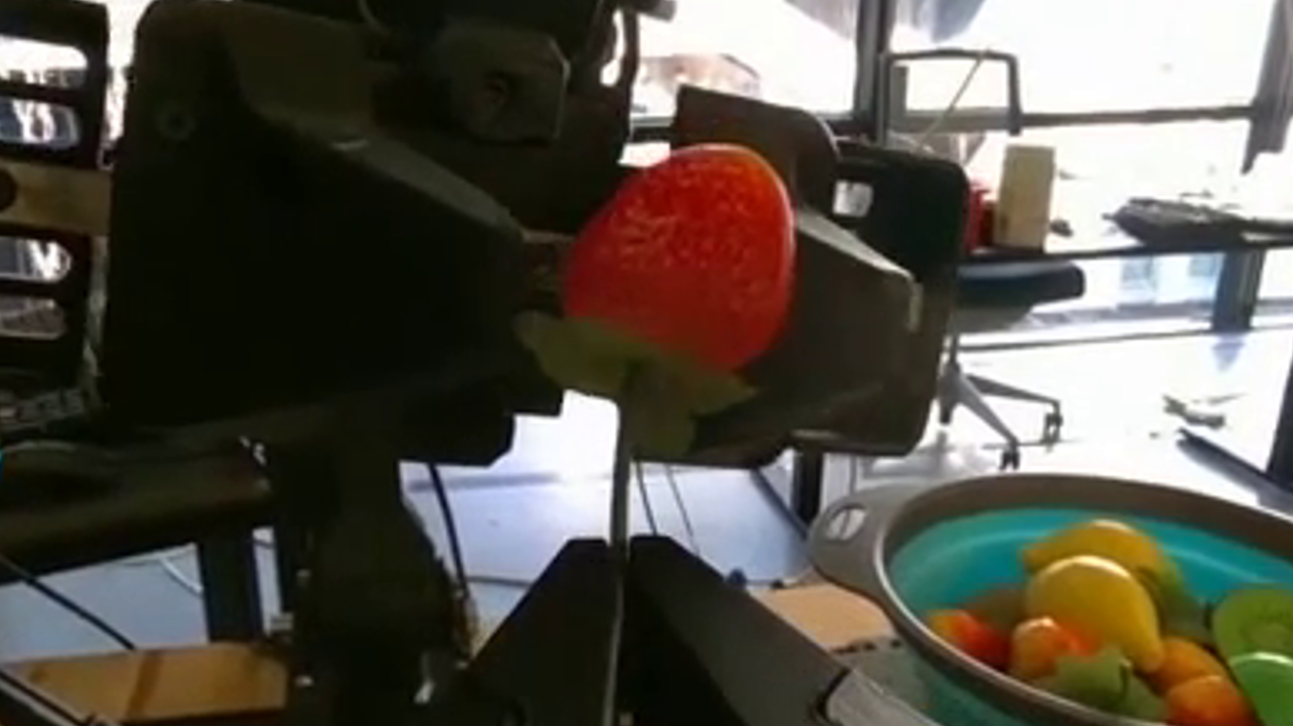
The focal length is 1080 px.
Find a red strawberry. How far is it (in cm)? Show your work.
Position in the image: (678, 271)
Endpoints: (655, 345), (727, 145)
Size in the image = √((727 − 655)² + (345 − 145)²) = 213 px
Actual size ≈ 2.4 cm
Distance from the camera = focal length × actual size / size in the image = 1080 × 2.4 / 213 = 12.2 cm
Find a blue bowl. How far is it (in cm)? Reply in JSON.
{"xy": [921, 551], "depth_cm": 46.6}
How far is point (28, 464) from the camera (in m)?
0.887
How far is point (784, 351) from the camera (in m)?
0.123
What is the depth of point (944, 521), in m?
0.479
